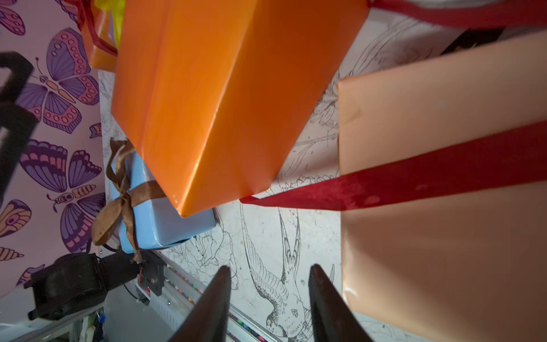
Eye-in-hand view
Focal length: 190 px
[request] By how much, and which way, is the glossy orange box at [226, 69] off to the side of the gripper?
[reply] 0.021 metres to the left.
[request] Along the tool's pointing axis, how far past the tip is the knotted brown satin ribbon at [147, 191]?
[reply] ~0.123 metres.
[request] From the fingertips, how far forward (along the gripper axis) is the glossy orange box at [226, 69]?
[reply] ~0.042 metres.
[request] My hand camera: how far up or down to the glossy orange box at [226, 69] from my aim?
[reply] 0.086 metres up.
[request] Where does the pale blue paper box at [162, 228] sit laterally compared with the fingertips?
[reply] 0.124 metres to the left.
[request] If the end effector should aim straight at the red ribbon at [447, 166], what in-plane move is needed?
[reply] 0.078 metres to the right / 0.050 metres up.
[request] How far to the left or right of where the gripper is pointing is the knotted brown satin ribbon at [147, 191]?
[reply] 0.142 metres to the left.
